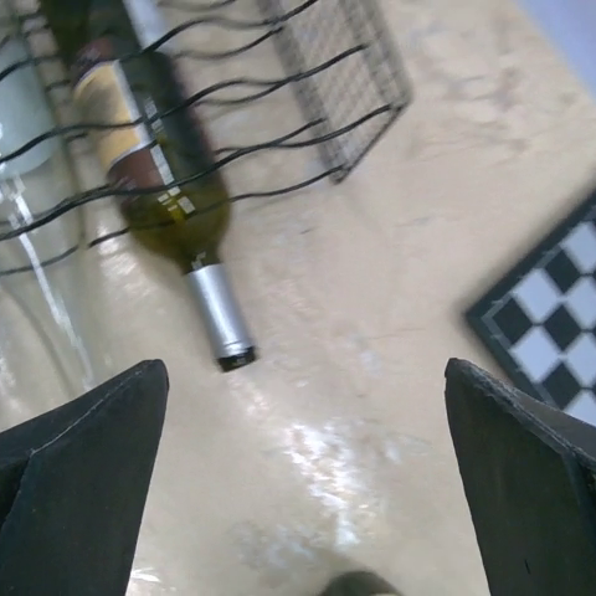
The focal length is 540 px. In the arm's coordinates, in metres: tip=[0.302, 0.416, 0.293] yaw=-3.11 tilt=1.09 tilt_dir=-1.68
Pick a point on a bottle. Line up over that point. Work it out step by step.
Bottle: at (154, 154)
Going straight down, the gripper lands at: (212, 429)
Error right in the image ~ -0.051 m
Error up in the image ~ 0.161 m
Image right, in the arm's axes = (cos(yaw), sin(yaw)) = (cos(-3.11), sin(-3.11)) = (-1.000, -0.032)
Image up, in the arm's axes = (-sin(yaw), cos(yaw)) = (0.032, -1.000)
Move = error right * image right + error up * image up = -0.051 * (-1.000, -0.032) + 0.161 * (0.032, -1.000) = (0.056, -0.159) m
Goal = tip + move = (0.302, 0.416) + (0.056, -0.159) = (0.358, 0.257) m
Length of the move = sqrt(0.056**2 + (-0.159)**2) = 0.169 m
Lined up before the move (within 0.02 m)? 0.169 >= 0.02, so no
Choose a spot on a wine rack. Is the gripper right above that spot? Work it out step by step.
Wine rack: at (289, 65)
Going straight down, the gripper lands at: (212, 429)
Error right in the image ~ 0.049 m
Error up in the image ~ 0.297 m
Image right, in the arm's axes = (cos(yaw), sin(yaw)) = (cos(-3.11), sin(-3.11)) = (-1.000, -0.032)
Image up, in the arm's axes = (-sin(yaw), cos(yaw)) = (0.032, -1.000)
Move = error right * image right + error up * image up = 0.049 * (-1.000, -0.032) + 0.297 * (0.032, -1.000) = (-0.039, -0.299) m
Goal = tip + move = (0.302, 0.416) + (-0.039, -0.299) = (0.263, 0.117) m
Length of the move = sqrt((-0.039)**2 + (-0.299)**2) = 0.302 m
Lined up (within 0.02 m)? 0.302 >= 0.02, so no
